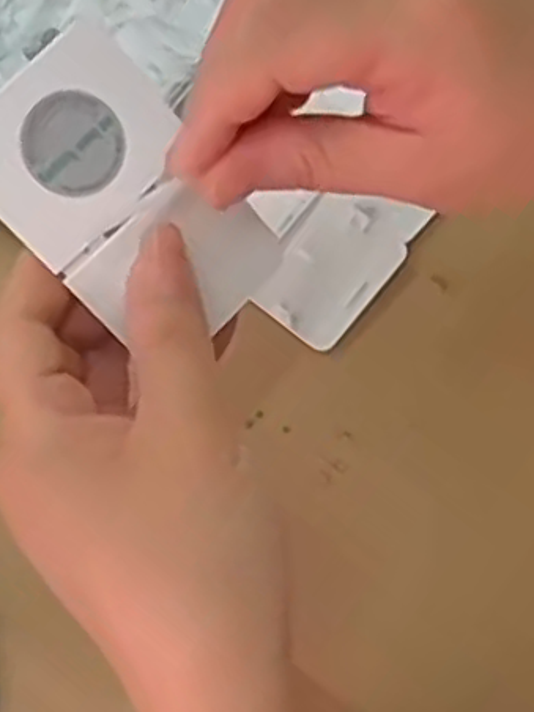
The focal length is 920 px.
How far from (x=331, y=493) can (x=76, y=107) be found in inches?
6.35

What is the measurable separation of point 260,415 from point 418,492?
0.203 feet

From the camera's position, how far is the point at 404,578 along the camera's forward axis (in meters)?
0.317

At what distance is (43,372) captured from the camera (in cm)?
22.9

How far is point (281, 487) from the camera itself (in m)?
0.322

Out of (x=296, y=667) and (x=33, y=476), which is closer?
(x=33, y=476)

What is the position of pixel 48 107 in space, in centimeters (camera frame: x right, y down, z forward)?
(-5.5, -6.2, 22.7)

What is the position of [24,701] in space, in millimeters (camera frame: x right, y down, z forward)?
(-80, 113, 306)

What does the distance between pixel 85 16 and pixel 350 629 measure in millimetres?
264

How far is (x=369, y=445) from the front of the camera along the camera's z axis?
0.328m

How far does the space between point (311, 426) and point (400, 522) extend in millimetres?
46

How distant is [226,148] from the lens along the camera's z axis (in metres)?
0.225

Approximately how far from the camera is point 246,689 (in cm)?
21.1

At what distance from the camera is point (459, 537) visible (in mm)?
322

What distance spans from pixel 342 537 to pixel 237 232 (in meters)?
0.121

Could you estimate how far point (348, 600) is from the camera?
1.027 ft

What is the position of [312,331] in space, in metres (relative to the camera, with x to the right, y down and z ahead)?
(0.017, -0.009, 0.338)

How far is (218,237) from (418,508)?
0.131m

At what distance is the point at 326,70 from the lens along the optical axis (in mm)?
210

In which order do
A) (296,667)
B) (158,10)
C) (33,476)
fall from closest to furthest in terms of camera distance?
(33,476) < (296,667) < (158,10)

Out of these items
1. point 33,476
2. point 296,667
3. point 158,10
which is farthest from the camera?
point 158,10

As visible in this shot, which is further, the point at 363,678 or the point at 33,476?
the point at 363,678

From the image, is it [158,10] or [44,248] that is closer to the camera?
[44,248]
